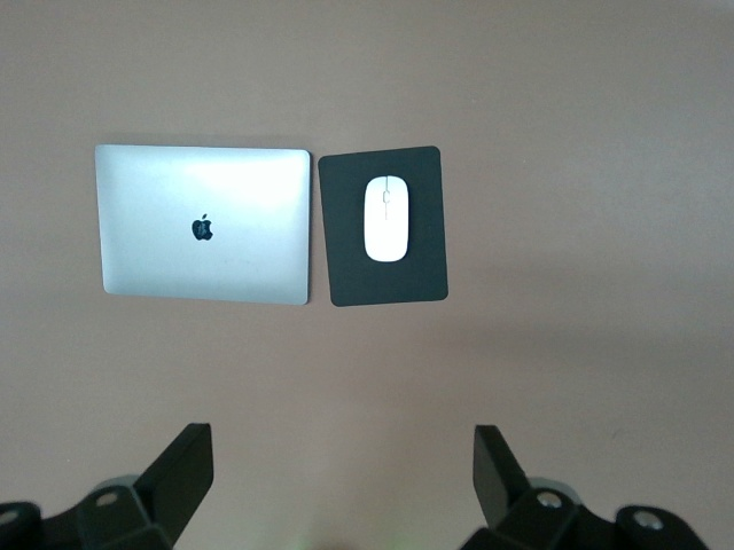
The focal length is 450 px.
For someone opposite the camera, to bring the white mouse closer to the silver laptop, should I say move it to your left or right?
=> right
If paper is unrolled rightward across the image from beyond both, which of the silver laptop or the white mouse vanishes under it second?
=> the white mouse
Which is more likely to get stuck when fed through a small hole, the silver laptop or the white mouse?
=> the silver laptop
